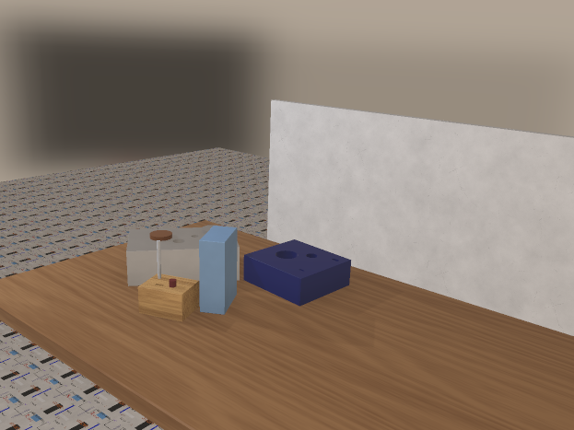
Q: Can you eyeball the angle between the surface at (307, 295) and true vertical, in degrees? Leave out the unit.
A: 0
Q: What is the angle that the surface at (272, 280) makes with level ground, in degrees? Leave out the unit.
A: 90
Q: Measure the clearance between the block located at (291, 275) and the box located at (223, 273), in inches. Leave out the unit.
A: 2.1
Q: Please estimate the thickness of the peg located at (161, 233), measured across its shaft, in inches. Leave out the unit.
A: 1.7
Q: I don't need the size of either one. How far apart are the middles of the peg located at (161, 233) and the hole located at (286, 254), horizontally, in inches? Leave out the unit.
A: 9.7
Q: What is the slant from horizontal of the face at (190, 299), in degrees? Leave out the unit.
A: 90
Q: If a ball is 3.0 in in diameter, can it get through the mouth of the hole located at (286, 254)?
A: No.
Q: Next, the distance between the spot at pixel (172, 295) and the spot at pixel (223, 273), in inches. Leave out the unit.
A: 3.4
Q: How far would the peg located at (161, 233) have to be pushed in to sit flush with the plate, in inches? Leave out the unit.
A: 0.3
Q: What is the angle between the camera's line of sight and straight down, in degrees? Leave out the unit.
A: 73
